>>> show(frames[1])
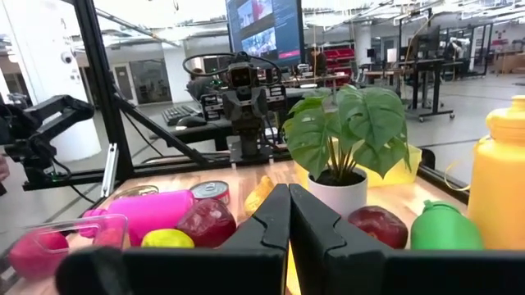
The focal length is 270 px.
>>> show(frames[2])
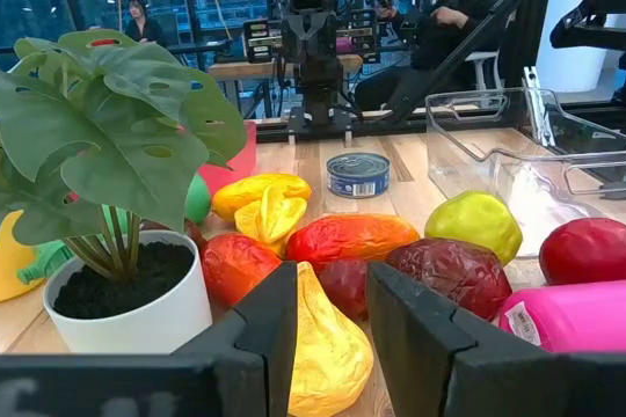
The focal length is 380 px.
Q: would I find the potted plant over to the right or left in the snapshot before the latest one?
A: right
